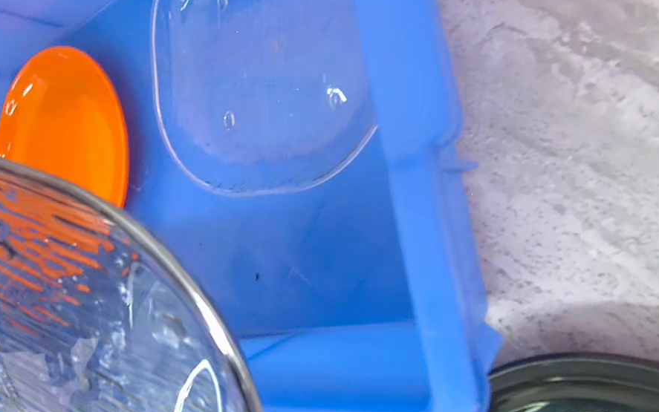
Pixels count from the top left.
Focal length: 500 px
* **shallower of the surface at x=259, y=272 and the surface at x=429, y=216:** the surface at x=429, y=216
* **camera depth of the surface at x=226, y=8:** 11 inches
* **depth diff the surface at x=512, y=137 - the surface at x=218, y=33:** -2 inches
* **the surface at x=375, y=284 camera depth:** 10 inches
